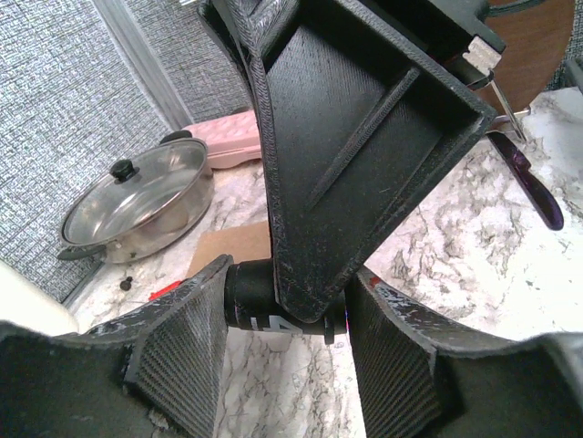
When the surface at 80,139 and the surface at 443,35 are compared by distance to the camera, the closer is the surface at 443,35.
Between the surface at 151,371 and the surface at 338,172, the lens is nearest to the surface at 151,371.
The z-distance from the camera to the surface at 492,170 is 43.1 centimeters.
The image puts the surface at 76,129 at a depth of 65.3 centimeters.
The surface at 171,360 appears at a camera distance of 7.7 centimeters.
As the crow flies, the surface at 338,172 to the surface at 151,371 is 7.0 centimeters.
